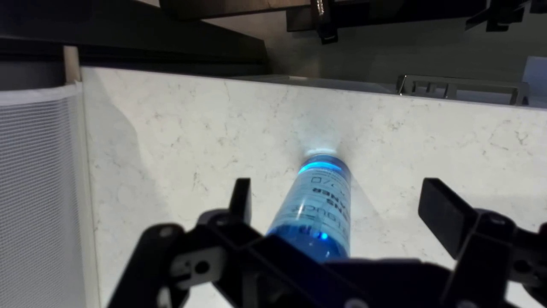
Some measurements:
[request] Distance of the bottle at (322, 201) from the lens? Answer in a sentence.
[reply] The distance between the lens and the bottle at (322, 201) is 19.1 cm.
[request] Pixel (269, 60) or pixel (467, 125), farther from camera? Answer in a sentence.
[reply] Checking pixel (269, 60) against pixel (467, 125), the farther from the camera turns out to be pixel (269, 60).
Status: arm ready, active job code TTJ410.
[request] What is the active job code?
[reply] It's TTJ410.
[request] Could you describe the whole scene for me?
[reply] A translucent blue item with printed text sits on a pale, speckled surface, between the black fingers of a gripper. A light mesh panel is at the left edge, and dark equipment is visible beyond the surface at the top.
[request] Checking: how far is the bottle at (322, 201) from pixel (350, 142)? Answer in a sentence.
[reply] The estimated distance from pixel (350, 142) to the bottle at (322, 201) is 10.2 cm.
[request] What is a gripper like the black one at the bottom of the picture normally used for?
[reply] It is used for grasping, holding and moving objects.
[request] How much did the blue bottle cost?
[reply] I can't tell from the photo.
